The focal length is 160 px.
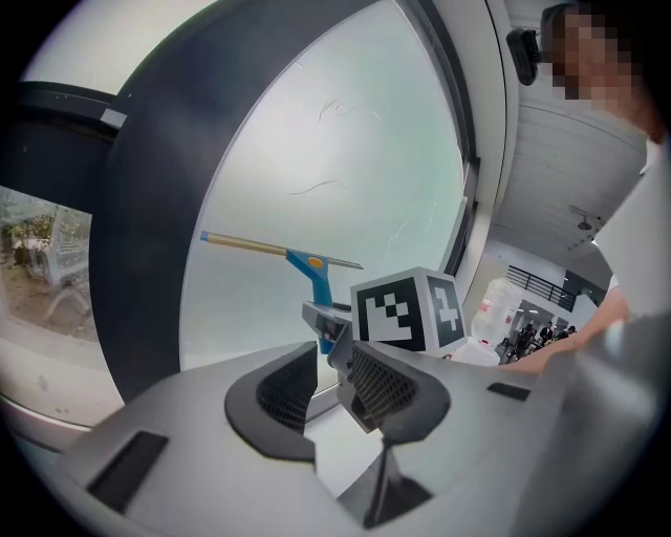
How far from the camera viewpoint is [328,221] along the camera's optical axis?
1.008 feet

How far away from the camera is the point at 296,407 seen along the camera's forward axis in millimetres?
81

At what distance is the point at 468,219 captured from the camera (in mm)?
1229

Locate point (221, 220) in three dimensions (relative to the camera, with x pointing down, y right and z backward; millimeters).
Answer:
(-63, -152, -186)

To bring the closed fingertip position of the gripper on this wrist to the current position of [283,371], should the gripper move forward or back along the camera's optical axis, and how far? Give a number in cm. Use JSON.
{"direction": "back", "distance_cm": 3.7}

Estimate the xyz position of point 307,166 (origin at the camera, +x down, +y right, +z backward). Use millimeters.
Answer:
(-167, -42, -235)

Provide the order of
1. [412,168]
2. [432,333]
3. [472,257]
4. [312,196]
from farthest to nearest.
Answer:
[472,257] → [412,168] → [312,196] → [432,333]

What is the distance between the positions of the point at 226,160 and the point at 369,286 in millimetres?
230

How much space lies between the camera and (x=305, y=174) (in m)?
0.239

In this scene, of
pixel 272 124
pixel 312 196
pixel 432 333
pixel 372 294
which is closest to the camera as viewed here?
pixel 432 333

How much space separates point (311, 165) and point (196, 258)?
0.752 feet

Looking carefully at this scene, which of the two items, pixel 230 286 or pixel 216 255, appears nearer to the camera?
pixel 216 255

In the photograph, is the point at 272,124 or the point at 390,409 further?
the point at 272,124

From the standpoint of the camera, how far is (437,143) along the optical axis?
535 mm

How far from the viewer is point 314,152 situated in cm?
23.1

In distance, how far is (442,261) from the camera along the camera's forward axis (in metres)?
1.276

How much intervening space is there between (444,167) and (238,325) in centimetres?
107.2

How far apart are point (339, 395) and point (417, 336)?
132 mm

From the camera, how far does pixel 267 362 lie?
0.075 metres

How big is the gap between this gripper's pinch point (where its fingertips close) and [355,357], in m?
0.015

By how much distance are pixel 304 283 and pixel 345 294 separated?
14.9cm

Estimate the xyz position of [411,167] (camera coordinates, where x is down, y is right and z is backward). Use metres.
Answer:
(-0.332, 0.261, -0.444)

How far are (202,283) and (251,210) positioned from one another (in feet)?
0.426

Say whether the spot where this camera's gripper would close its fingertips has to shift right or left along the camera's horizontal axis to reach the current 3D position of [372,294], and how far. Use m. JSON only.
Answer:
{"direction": "right", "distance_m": 0.025}

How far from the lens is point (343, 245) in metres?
0.360

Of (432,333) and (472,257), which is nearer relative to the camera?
(432,333)

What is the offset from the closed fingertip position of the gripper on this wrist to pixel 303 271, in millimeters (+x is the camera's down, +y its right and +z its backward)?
(-46, -55, -140)
